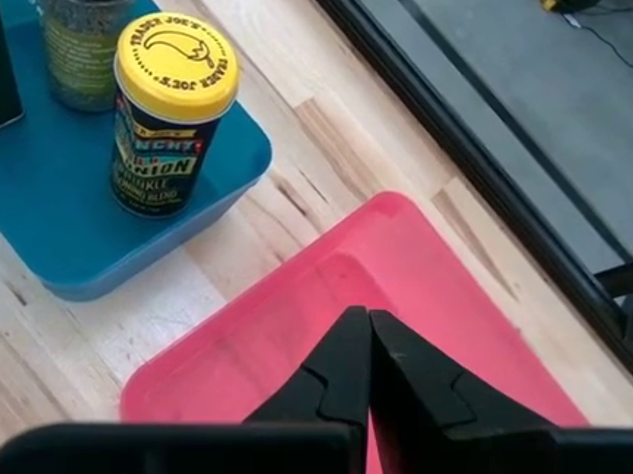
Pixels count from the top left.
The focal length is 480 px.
[request] Let me know the depth of the red tray at (x=444, y=298). I need it in mm. Digits only.
[reply] 292
[request] How far back from the lens is pixel (x=241, y=351) (mm)? Digits only.
[reply] 273
[request] how far is pixel (x=607, y=93) from the red tray at (x=444, y=298) in real life
I need it in mm. Digits only.
[reply] 2452
[request] Which of the two, pixel (x=426, y=364) or pixel (x=78, y=259), is further from the camera?
[reply] pixel (x=78, y=259)
